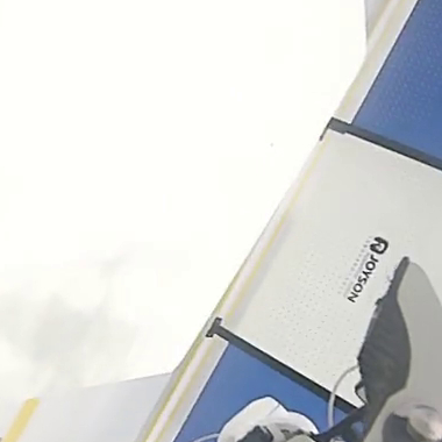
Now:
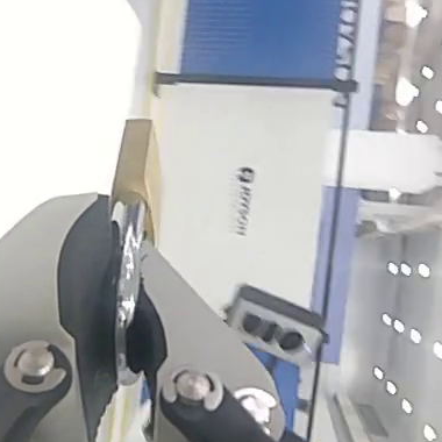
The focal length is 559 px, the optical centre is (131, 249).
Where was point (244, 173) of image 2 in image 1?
[378, 244]
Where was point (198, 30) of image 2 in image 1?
[385, 90]
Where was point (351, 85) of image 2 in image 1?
out of view
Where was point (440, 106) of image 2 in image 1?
out of view
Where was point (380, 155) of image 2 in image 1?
out of view
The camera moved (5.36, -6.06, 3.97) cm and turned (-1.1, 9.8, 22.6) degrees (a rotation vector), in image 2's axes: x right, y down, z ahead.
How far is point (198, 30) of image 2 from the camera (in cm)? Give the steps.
Same point in image 1: (385, 90)
Lens distortion: small
Without the rotation = (385, 90) rotated by (1.1, -9.8, -22.6) degrees = (203, 23)
Disparity in y = 23 - 30 = -7 px, too small to triangulate
Depth ≈ 332.2 cm
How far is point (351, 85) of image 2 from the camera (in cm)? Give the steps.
Same point in image 1: out of view, so can't triangulate
Depth ≈ 306.9 cm
